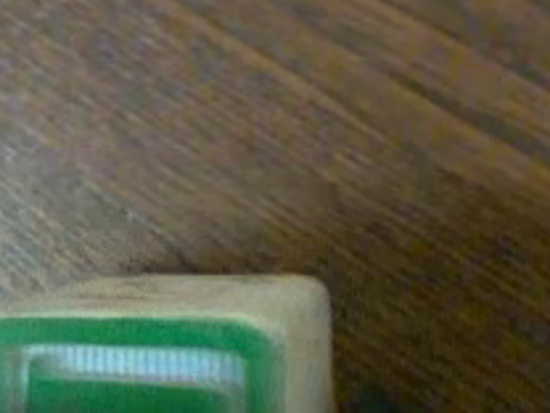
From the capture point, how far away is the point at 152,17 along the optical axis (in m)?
0.110

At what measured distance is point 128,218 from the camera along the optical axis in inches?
4.38

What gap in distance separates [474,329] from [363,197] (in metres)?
0.019

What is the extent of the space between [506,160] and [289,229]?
0.086 feet

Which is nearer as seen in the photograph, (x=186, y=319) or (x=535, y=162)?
(x=186, y=319)

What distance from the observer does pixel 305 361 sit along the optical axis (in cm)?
8.9

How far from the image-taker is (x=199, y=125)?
10.9 cm

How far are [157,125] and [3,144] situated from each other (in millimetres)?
22

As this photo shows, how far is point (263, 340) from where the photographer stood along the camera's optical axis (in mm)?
76

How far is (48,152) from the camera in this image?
0.113 metres

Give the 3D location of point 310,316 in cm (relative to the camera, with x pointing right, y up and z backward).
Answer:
(0.3, -1.2, -9.5)

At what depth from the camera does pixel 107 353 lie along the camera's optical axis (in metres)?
0.077

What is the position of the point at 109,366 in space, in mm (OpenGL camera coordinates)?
(-15, -14, -77)

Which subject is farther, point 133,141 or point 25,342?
point 133,141

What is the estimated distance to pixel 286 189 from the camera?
107 mm

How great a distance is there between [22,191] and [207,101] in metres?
0.029

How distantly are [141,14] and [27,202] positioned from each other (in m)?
0.030

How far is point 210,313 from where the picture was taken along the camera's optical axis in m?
0.077

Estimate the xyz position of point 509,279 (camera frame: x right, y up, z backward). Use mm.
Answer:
(26, -8, -103)
